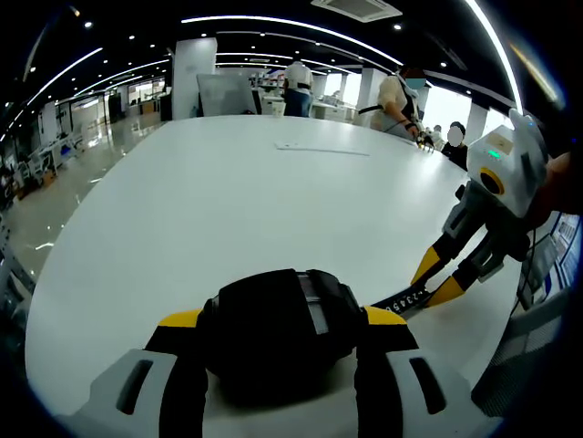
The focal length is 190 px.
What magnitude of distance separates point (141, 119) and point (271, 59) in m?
4.377

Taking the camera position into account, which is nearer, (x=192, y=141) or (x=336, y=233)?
(x=336, y=233)

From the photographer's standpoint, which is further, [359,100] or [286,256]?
[359,100]

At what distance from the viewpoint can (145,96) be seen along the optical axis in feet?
10.856

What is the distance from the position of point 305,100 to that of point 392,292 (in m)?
2.643

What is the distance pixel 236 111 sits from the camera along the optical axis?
106.6cm

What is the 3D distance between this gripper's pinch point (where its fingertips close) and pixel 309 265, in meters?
0.088

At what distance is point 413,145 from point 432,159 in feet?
0.898

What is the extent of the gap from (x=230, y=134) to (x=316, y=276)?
0.613 meters

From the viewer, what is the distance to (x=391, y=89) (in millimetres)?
1064

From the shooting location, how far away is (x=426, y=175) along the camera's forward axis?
1.809ft

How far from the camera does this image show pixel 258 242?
0.218 meters

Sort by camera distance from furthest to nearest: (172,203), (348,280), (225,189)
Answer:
(225,189) → (172,203) → (348,280)

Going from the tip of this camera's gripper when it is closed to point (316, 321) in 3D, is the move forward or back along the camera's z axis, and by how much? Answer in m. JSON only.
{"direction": "back", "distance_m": 0.049}

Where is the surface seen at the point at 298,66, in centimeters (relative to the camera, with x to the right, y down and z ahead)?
(13.3, -206.5, 194.1)

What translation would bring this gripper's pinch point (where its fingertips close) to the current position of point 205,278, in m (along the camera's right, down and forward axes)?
(-0.084, -0.004, 0.055)

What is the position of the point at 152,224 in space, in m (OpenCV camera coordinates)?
(-0.184, 0.002, 0.216)

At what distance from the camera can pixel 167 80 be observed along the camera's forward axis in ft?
9.984

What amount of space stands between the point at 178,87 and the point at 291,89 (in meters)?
2.856

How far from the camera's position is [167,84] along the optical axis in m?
3.100

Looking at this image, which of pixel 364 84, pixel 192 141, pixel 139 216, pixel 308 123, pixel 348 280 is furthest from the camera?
pixel 364 84

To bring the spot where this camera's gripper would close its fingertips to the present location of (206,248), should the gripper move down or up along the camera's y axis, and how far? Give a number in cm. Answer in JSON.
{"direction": "up", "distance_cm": 3.0}

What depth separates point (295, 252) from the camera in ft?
0.699

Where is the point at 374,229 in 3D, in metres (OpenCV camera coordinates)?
(0.126, 0.010, 0.261)

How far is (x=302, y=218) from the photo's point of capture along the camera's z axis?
0.261m

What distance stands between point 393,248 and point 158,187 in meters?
0.392

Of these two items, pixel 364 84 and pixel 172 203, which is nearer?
pixel 172 203
